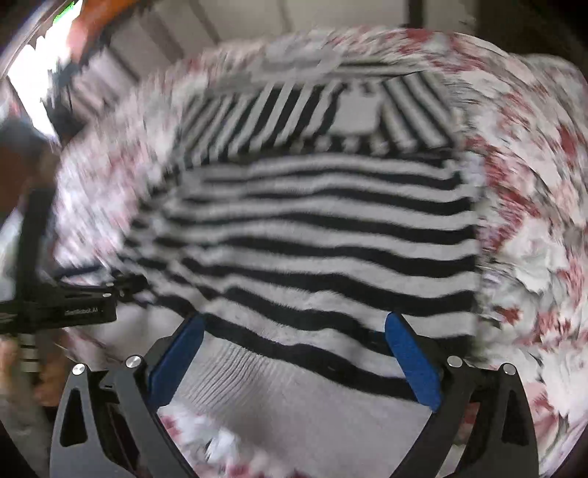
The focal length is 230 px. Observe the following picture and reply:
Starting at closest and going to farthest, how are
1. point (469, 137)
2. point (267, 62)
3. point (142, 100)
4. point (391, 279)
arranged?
point (391, 279) < point (469, 137) < point (267, 62) < point (142, 100)

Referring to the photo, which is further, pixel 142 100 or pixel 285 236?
pixel 142 100

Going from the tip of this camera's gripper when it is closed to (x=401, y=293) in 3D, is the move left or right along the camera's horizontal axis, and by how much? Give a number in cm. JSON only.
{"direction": "right", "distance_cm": 6.5}

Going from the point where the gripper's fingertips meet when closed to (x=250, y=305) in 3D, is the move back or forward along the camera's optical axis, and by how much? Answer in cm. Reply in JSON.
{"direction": "forward", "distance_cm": 2.8}

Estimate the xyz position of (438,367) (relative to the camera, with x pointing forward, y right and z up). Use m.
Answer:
(0.062, 0.053, -0.043)

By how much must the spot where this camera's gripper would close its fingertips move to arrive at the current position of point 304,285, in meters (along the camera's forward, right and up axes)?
(0.023, 0.005, 0.012)

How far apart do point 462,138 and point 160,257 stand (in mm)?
345

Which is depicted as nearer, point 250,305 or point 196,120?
point 250,305

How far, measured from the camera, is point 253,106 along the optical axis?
0.267 metres

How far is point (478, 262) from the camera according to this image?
0.395 ft

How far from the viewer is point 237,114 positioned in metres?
0.270

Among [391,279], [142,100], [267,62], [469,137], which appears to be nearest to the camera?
[391,279]

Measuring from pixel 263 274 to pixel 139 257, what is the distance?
176mm

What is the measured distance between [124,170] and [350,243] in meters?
0.439

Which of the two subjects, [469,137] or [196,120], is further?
[196,120]

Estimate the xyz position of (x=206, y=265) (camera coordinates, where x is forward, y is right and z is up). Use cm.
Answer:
(19.2, -8.0, -1.4)

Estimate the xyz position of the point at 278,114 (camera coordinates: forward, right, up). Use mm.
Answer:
(247, -22, 170)

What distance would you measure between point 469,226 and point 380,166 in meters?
0.094

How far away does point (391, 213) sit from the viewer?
0.162 meters

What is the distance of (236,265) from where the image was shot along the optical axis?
0.181 m

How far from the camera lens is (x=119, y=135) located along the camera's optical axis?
35.7cm

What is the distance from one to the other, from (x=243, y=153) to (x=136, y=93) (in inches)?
19.79

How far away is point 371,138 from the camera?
0.198 m

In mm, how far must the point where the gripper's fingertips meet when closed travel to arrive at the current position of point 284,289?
29

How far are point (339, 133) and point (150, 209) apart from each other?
0.850 ft

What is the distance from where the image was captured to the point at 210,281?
18.0 centimetres

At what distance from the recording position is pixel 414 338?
0.266ft
